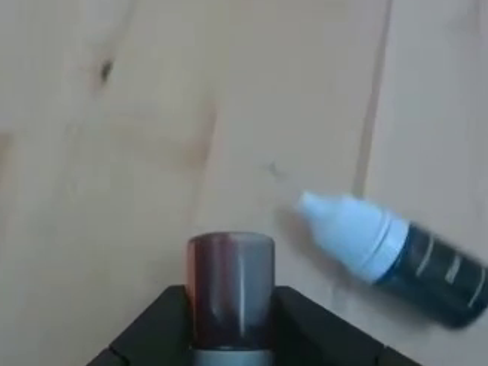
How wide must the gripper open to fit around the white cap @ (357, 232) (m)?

0.016

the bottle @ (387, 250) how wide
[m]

0.018

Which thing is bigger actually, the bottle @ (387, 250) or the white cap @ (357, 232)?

bottle

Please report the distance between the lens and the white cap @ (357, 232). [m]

0.114

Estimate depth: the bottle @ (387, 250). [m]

0.113

